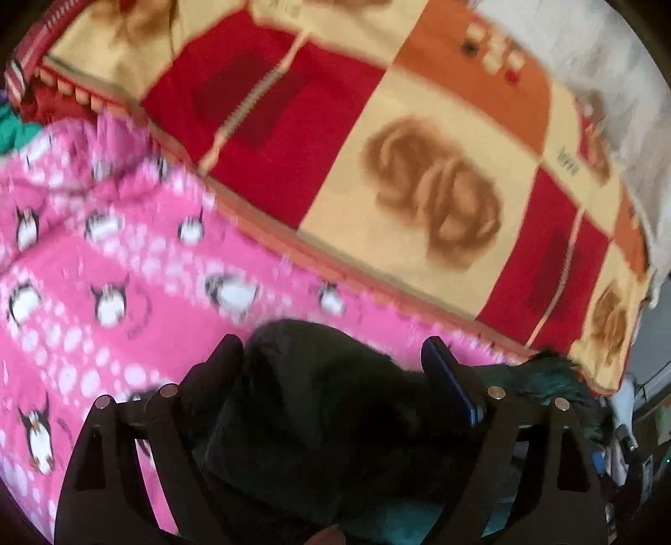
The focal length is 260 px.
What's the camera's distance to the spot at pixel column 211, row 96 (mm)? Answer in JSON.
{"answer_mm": 241}

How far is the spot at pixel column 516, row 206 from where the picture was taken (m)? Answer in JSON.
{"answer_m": 0.290}

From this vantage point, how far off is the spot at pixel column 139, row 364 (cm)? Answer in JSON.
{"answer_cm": 14.2}

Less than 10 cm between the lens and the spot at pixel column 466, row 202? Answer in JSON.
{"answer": false}

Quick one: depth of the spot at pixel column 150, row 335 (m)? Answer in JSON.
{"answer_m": 0.164}

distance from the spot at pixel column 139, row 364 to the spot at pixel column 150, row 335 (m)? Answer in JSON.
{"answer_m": 0.029}

